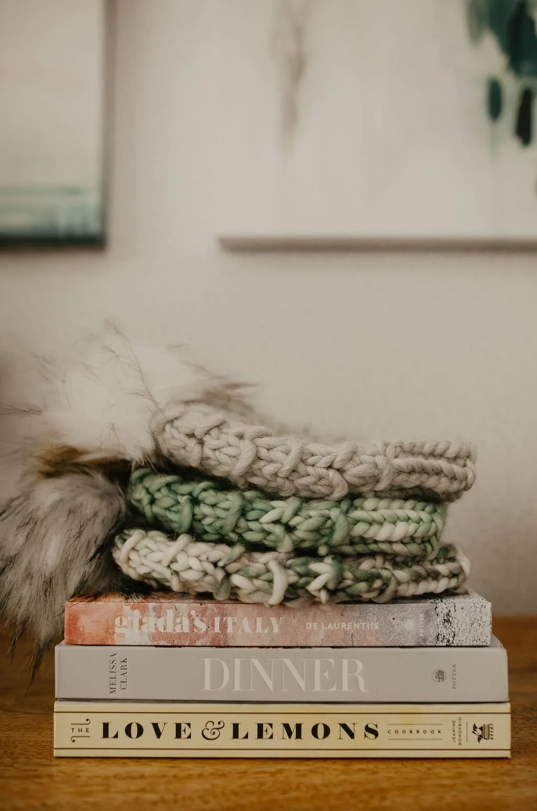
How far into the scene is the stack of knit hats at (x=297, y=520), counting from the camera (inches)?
~19.0 in.
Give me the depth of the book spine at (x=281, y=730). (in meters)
~0.495 m.
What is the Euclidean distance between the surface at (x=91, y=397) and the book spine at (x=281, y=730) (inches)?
~9.1 in.
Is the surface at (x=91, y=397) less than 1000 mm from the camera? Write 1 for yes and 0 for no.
1
